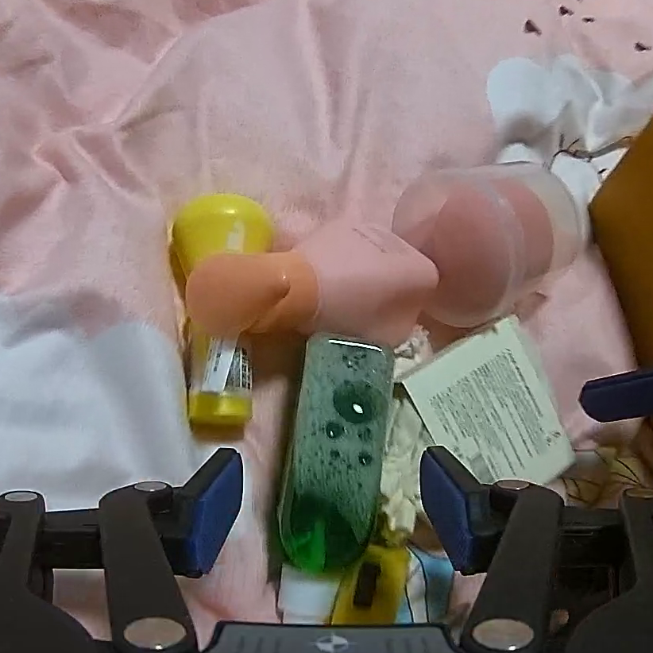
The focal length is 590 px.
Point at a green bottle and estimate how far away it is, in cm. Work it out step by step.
Location: (330, 493)
Edges: (316, 572), (358, 340)
Size in the image = √((358 - 316)² + (572 - 340)²) = 236 px
Real size ≈ 7.9 cm
Depth = focal length × real size / size in the image = 590 × 7.9 / 236 = 19.8 cm
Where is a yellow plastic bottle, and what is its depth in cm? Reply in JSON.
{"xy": [210, 225], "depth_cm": 20.7}
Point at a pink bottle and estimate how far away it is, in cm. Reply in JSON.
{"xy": [497, 228], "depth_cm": 21.7}
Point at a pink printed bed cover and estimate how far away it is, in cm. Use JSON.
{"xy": [96, 9], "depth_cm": 23.8}
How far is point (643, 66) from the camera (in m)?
0.330
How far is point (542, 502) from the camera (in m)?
0.094
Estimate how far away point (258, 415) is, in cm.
21.0
